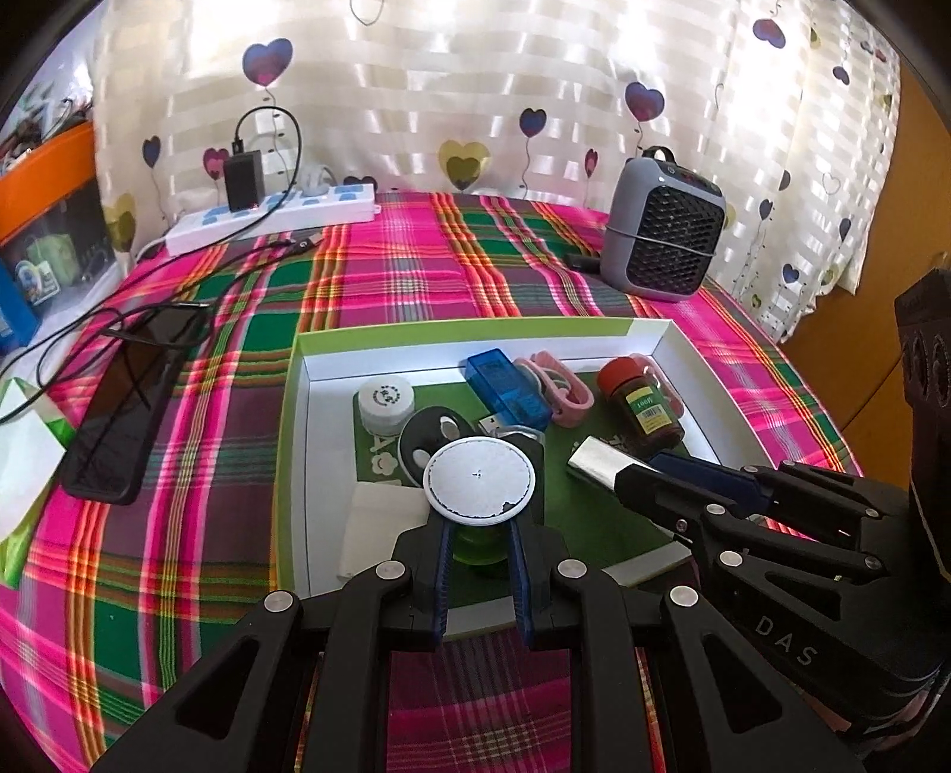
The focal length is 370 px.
closer to camera (the bright pink-and-green plaid cloth near (416, 280) vs the white round lid near (479, 479)) = white round lid
closer to camera (the white block near (381, 524) vs the white power strip near (274, 217)) = white block
closer to camera (the heart-print curtain near (476, 90) vs the small white-lidded jar near (387, 402)) = small white-lidded jar
the white round lid near (479, 479) width (millimeters) = 34
distance the bright pink-and-green plaid cloth near (416, 280) to the white power strip near (274, 217) (millimeters) = 199
the small white-lidded jar near (387, 402) - width (millimeters) = 26
